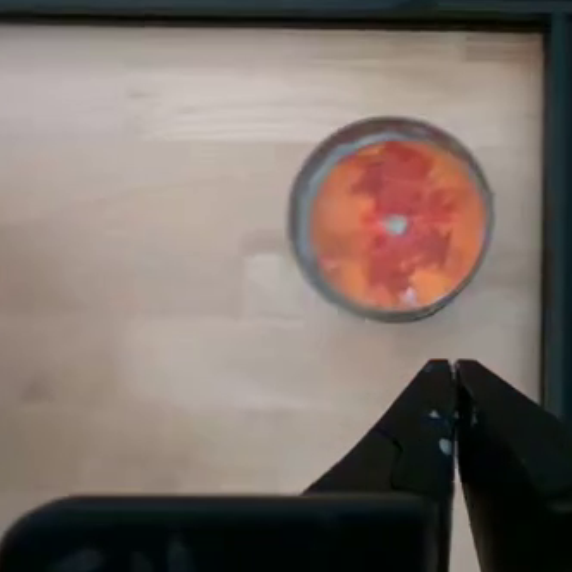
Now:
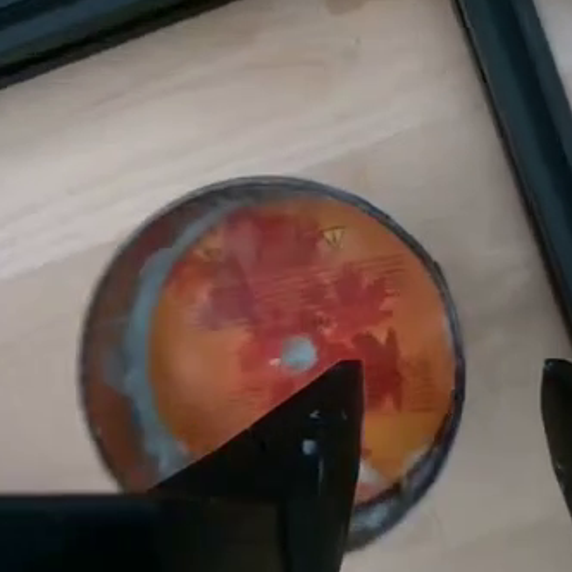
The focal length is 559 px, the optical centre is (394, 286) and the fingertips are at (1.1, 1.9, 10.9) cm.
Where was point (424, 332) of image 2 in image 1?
[467, 237]
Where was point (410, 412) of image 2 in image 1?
[444, 276]
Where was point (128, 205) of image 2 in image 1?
[293, 126]
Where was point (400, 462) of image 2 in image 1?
[429, 299]
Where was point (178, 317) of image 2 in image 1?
[337, 183]
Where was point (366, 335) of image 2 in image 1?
[436, 227]
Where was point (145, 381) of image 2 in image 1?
[308, 209]
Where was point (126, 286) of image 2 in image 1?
[322, 154]
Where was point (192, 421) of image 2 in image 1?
[326, 238]
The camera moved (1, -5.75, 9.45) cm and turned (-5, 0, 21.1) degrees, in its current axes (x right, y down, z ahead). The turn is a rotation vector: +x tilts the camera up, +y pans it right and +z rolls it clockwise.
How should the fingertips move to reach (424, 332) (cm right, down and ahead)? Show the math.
Match in image 1: (467, 237)
Lens distortion: small
Corrected for the turn = (467, 237) rotated by (5, 0, -21.1) degrees = (436, 165)
Disparity in y = 165 - 332 = -167 px
Pixels from centre = 165 - 286 = -121 px
Depth = (focal length * move down - pixels from centre * move ahead) / disparity = (559 * (-5.75) - (-121) * 9.45) / (-167) = (-3214.25 - (-1143.45)) / (-167) = -2070.8 / (-167) = 12.4 cm
Right of the camera = (x - centre x) * depth / focal length = (424 - 394) * 12.4 / 559 = 0.7 cm
Down from the camera = (y - centre y) * depth / focal length = (332 - 286) * 12.4 / 559 = 1.0 cm
Offset = (right, down, depth) - fingertips = (0.7, 1.0, 12.4) - (1.1, 1.9, 10.9) = (-0.4, -0.9, 1.5) cm
Is that point where the fingertips would close? no
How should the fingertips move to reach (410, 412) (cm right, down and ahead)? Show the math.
Match in image 1: (444, 276)
Lens distortion: small
Corrected for the turn = (444, 276) rotated by (5, 0, -21.1) degrees = (428, 211)
Disparity in y = 211 - 412 = -201 px
Pixels from centre = 211 - 286 = -75 px
Depth = (focal length * move down - pixels from centre * move ahead) / disparity = (559 * (-5.75) - (-75) * 9.45) / (-201) = (-3214.25 - (-708.75)) / (-201) = -2505.5 / (-201) = 12.5 cm
Right of the camera = (x - centre x) * depth / focal length = (410 - 394) * 12.5 / 559 = 0.4 cm
Down from the camera = (y - centre y) * depth / focal length = (412 - 286) * 12.5 / 559 = 2.8 cm
Offset = (right, down, depth) - fingertips = (0.4, 2.8, 12.5) - (1.1, 1.9, 10.9) = (-0.7, 0.9, 1.6) cm
Is that point where the fingertips would close? maybe
